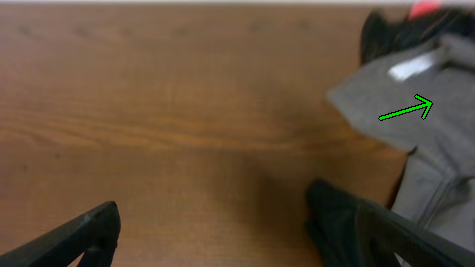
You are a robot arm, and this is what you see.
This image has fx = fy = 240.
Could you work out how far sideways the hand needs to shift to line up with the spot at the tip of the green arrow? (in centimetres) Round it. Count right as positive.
25
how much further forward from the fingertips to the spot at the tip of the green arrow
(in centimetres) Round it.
23
